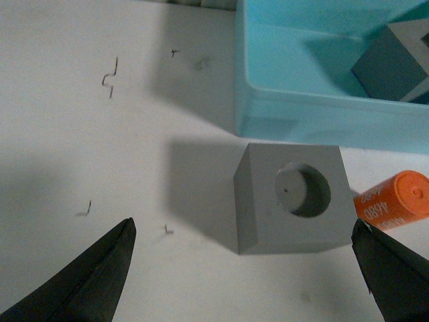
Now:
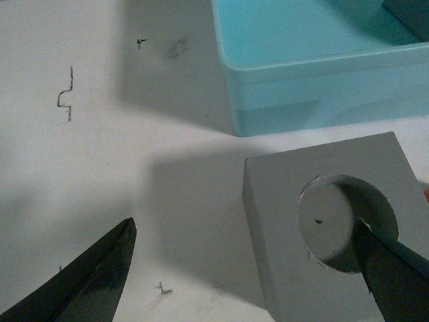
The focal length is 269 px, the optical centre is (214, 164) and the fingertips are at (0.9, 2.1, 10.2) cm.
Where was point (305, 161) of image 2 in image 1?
[284, 151]
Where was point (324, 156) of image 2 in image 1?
[296, 151]
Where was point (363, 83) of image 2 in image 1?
[328, 115]
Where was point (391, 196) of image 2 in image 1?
[330, 180]
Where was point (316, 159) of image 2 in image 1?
[291, 152]
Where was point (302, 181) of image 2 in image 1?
[281, 162]
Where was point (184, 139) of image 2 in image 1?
[197, 129]
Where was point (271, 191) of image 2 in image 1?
[261, 164]
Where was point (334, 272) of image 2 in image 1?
[291, 214]
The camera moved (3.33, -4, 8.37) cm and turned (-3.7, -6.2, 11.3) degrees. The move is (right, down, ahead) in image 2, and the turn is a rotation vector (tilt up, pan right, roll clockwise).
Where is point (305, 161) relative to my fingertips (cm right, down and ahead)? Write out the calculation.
In image 1: (284, 151)
Lens distortion: small
Corrected for the turn = (284, 151) rotated by (3.7, 6.2, -11.3) degrees = (311, 116)
Parallax in y = 116 - 161 = -45 px
Pixels from centre = 116 - 164 = -48 px
Depth = (focal length · move down - pixels from centre · move ahead) / parallax = (269 · (-4) - (-48) · 8.37) / (-45) = (-1076 - (-401.76)) / (-45) = -674.24 / (-45) = 15.0 cm
Right of the camera = (x - centre x) · depth / focal length = (305 - 214) · 15.0 / 269 = 5.1 cm
Down from the camera = (y - centre y) · depth / focal length = (161 - 164) · 15.0 / 269 = -0.2 cm
Offset = (right, down, depth) - fingertips = (5.1, -0.2, 15.0) - (0.9, 2.1, 10.2) = (4.2, -2.3, 4.8) cm
Between the fingers? no
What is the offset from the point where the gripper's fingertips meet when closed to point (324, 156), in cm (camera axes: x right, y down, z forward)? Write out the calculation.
In image 1: (296, 151)
Lens distortion: small
Corrected for the turn = (296, 151) rotated by (3.7, 6.2, -11.3) degrees = (323, 113)
Parallax in y = 113 - 156 = -43 px
Pixels from centre = 113 - 164 = -51 px
Depth = (focal length · move down - pixels from centre · move ahead) / parallax = (269 · (-4) - (-51) · 8.37) / (-43) = (-1076 - (-426.87)) / (-43) = -649.13 / (-43) = 15.1 cm
Right of the camera = (x - centre x) · depth / focal length = (324 - 214) · 15.1 / 269 = 6.2 cm
Down from the camera = (y - centre y) · depth / focal length = (156 - 164) · 15.1 / 269 = -0.4 cm
Offset = (right, down, depth) - fingertips = (6.2, -0.4, 15.1) - (0.9, 2.1, 10.2) = (5.3, -2.5, 4.9) cm
Between the fingers? no
